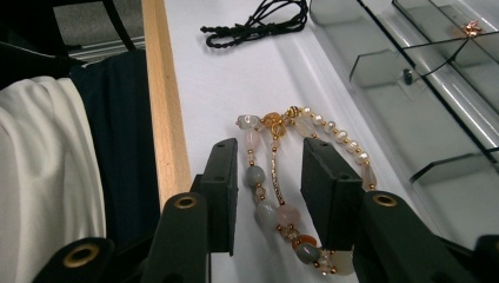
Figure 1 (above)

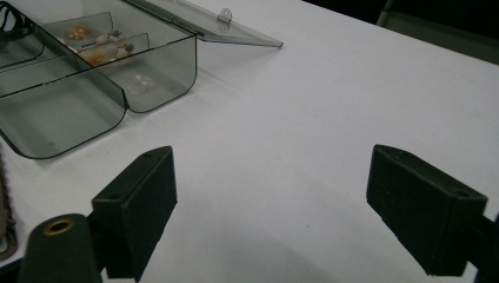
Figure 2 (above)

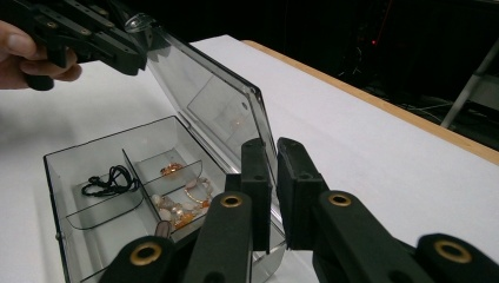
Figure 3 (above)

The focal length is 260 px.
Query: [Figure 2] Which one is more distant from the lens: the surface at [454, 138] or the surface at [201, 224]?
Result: surface at [454, 138]
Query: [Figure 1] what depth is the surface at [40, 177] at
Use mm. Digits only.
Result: 168
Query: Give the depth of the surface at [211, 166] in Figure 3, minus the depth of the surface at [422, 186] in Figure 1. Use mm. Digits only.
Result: 129
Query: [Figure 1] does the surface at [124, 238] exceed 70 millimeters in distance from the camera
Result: Yes
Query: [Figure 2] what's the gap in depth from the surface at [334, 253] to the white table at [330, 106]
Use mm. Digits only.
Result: 88
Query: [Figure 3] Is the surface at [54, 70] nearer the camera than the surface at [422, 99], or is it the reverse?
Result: surface at [54, 70]
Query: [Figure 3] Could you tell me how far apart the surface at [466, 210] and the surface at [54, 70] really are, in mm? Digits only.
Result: 438
